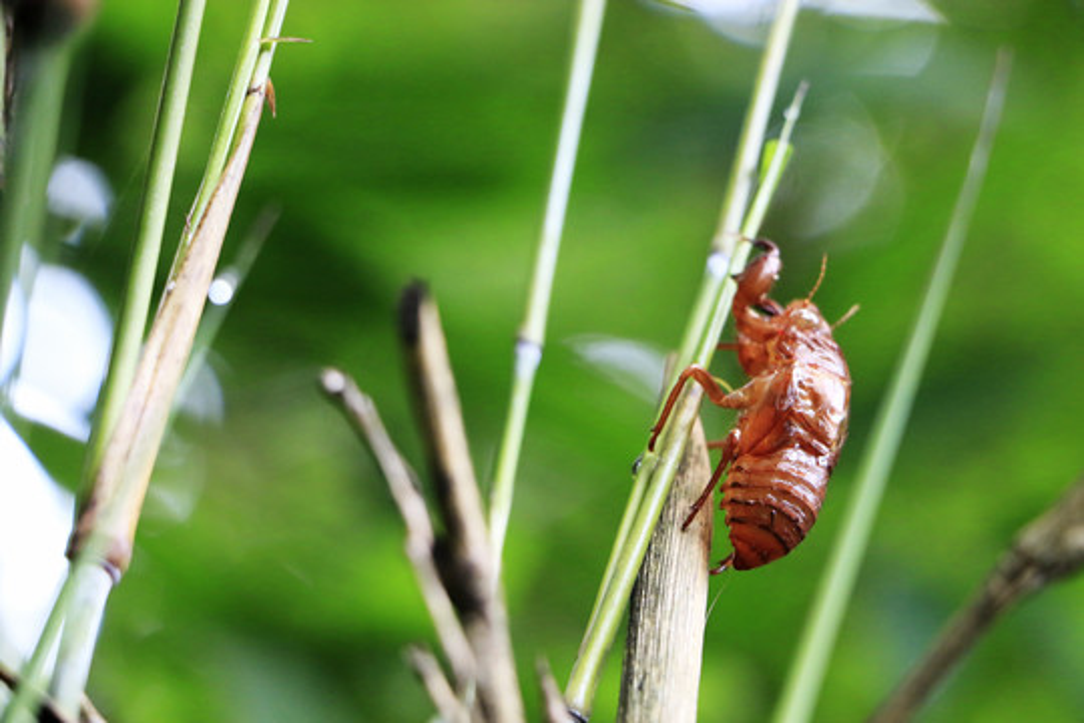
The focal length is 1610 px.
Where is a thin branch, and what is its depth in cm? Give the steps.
Pixel: (410, 515)
Opposite edges: (338, 370), (470, 683)
Span in pixels = √((470 - 338)² + (683 - 370)²) = 340 px
Actual span ≈ 3.0 cm
Distance from the camera = focal length · actual span / span in pixels = 1610 · 3.0 / 340 = 14.2 cm
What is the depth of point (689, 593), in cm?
19.3
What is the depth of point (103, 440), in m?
0.168
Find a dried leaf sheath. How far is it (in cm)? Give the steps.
Pixel: (159, 372)
Opposite edges: (103, 561), (259, 91)
Span in pixels = √((259 - 103)² + (561 - 91)²) = 495 px
Actual span ≈ 5.3 cm
Distance from the camera = focal length · actual span / span in pixels = 1610 · 5.3 / 495 = 17.2 cm
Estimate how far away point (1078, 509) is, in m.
0.170
